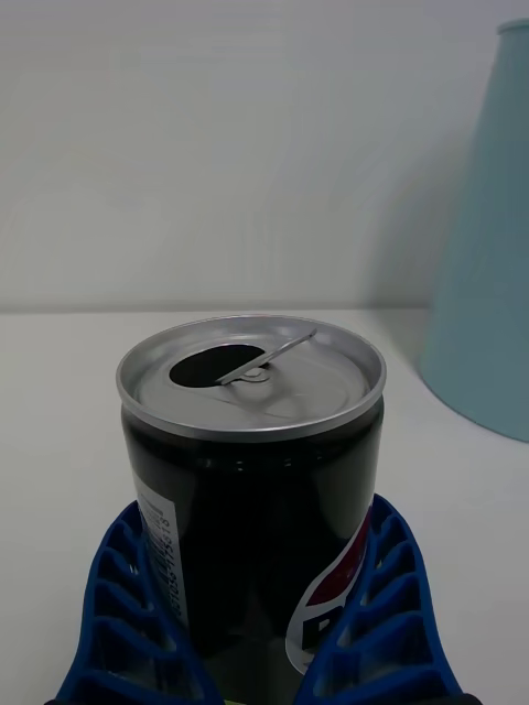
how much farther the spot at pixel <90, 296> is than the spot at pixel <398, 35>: 9 cm
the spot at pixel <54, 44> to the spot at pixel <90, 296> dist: 19 cm
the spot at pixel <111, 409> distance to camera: 30 cm
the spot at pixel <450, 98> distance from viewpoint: 34 cm
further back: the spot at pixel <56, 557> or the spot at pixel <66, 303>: the spot at pixel <66, 303>
